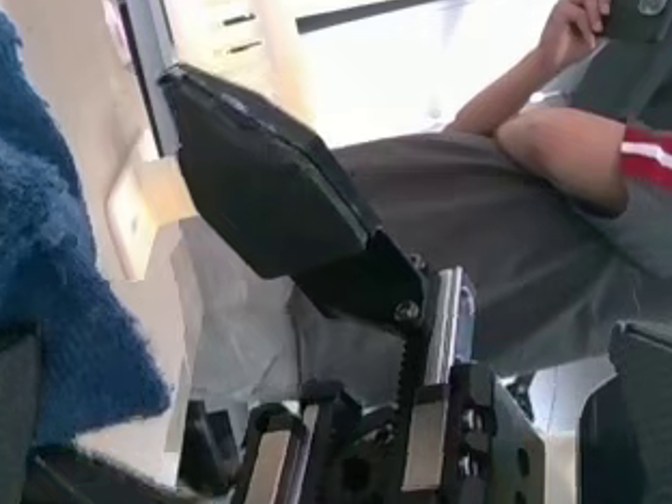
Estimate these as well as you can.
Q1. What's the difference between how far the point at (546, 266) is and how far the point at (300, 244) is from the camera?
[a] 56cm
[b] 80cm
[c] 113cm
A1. [b]

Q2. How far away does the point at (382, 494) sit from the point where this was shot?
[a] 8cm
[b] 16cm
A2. [b]

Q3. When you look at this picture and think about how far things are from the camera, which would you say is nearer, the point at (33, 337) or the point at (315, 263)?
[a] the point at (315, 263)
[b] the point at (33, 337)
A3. [b]

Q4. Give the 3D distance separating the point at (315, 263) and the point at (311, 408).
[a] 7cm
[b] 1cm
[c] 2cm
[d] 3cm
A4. [d]

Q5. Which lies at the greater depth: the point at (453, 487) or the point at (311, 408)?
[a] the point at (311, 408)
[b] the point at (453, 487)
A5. [a]

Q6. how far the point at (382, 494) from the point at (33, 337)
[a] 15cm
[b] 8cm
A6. [b]

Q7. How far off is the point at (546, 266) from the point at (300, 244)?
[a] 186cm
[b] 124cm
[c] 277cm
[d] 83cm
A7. [d]

